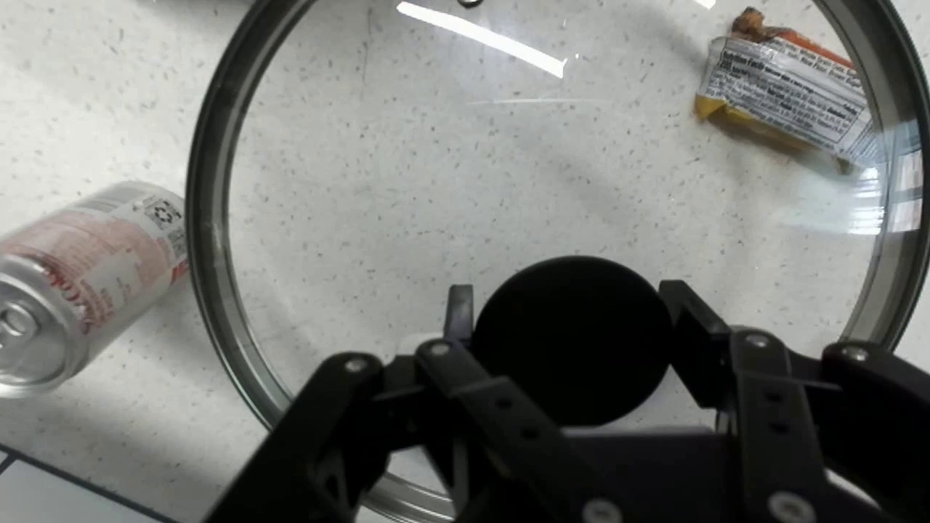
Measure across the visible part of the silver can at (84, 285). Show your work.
Real size ≈ 5.9 cm
Opposite edges: (50, 213), (111, 341)
Apparent size = √((111 − 50)² + (341 − 213)²) = 142 px
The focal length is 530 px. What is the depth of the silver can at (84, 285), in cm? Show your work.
Depth = focal length × real size / apparent size = 530 × 5.9 / 142 = 22.0 cm
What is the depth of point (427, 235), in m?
0.286
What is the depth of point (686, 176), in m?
0.277
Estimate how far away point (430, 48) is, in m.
0.249
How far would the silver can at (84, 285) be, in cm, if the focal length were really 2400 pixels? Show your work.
Depth = focal length × real size / apparent size = 2400 × 5.9 / 142 = 99.7 cm
